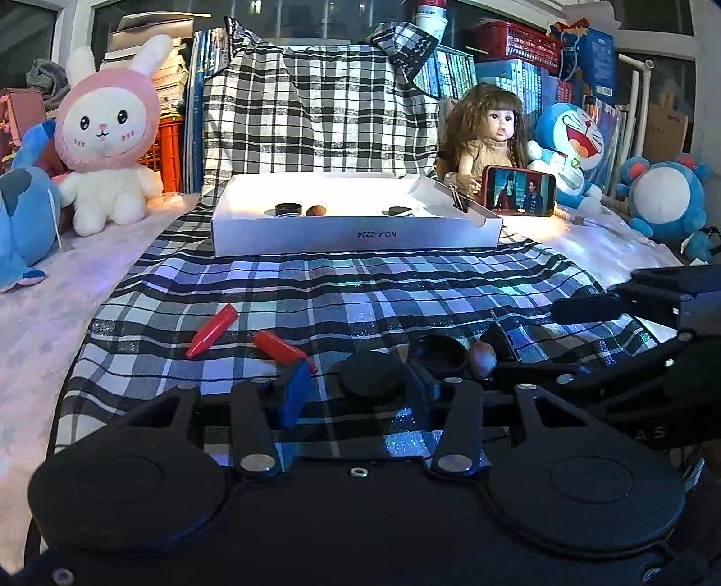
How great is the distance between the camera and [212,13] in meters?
0.582

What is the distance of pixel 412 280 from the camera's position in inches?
10.46

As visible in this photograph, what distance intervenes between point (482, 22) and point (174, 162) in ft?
2.425

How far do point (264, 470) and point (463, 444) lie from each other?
0.138 feet

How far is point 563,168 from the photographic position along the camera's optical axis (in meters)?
0.549

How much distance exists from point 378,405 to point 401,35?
575 millimetres

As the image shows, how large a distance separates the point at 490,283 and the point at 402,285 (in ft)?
0.270

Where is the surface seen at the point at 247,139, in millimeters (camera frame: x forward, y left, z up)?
(457, 168, 218)

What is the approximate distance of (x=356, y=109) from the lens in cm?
50.1

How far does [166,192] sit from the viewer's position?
47.8 cm

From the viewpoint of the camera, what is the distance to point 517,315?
228mm

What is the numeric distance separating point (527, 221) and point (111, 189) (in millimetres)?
626

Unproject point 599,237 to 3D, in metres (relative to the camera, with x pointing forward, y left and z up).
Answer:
(0.438, -0.389, 0.074)

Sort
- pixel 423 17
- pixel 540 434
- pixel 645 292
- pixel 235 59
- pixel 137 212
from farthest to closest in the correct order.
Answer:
pixel 423 17 > pixel 235 59 > pixel 137 212 > pixel 645 292 > pixel 540 434

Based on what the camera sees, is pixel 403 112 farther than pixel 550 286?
Yes

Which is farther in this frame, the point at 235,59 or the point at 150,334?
the point at 235,59

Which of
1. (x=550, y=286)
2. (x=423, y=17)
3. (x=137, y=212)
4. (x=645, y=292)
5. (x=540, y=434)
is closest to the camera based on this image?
(x=540, y=434)

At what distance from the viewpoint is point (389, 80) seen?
499 millimetres

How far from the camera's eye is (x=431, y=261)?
0.301 meters

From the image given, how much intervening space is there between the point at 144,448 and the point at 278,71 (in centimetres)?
54.8

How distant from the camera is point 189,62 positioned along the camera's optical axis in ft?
1.387

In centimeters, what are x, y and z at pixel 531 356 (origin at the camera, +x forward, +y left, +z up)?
(19.0, -11.0, -4.7)
